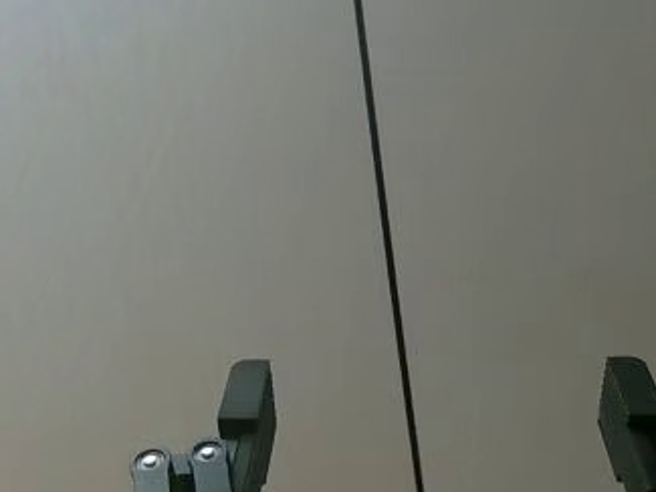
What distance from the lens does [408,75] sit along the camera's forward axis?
0.417 meters

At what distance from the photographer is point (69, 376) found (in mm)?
409

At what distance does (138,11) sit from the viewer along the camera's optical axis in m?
0.406

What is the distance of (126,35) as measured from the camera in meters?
0.406

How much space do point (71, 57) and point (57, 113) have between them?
0.096 ft

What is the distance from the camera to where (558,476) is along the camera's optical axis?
0.429 m

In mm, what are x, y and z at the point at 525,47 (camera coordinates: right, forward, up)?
(107, 420, 108)

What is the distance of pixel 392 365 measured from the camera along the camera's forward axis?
42.1 cm

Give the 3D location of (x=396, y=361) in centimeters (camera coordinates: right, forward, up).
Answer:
(3.7, 42.1, -6.1)

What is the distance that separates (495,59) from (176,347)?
0.741 ft

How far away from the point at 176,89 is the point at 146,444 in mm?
181

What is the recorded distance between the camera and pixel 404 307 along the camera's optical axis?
1.379 feet

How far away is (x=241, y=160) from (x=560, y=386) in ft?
0.689

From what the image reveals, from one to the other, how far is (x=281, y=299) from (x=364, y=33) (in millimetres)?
146

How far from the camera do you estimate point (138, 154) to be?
1.339ft

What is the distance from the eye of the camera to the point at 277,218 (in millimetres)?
414

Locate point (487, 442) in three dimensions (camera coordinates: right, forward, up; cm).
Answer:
(8.6, 42.6, -10.6)
